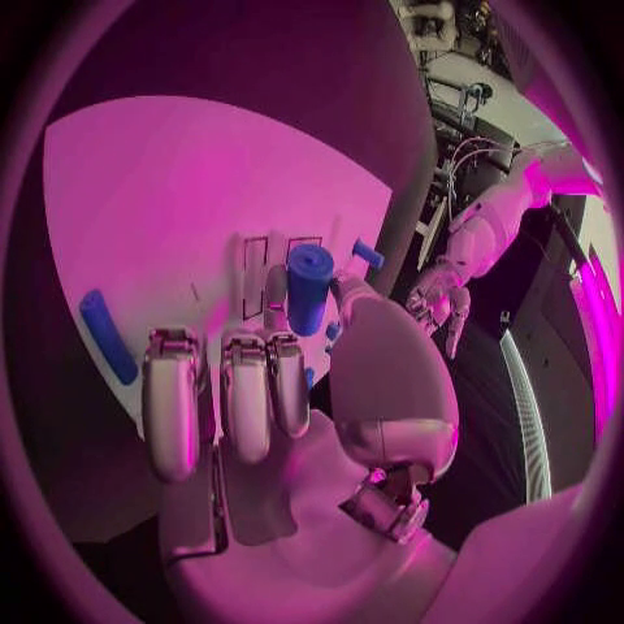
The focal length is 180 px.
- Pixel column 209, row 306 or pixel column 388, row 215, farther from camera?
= pixel column 388, row 215
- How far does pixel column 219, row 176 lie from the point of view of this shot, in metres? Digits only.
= 0.080
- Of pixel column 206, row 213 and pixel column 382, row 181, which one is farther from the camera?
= pixel column 382, row 181
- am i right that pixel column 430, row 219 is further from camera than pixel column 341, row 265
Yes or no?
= Yes.
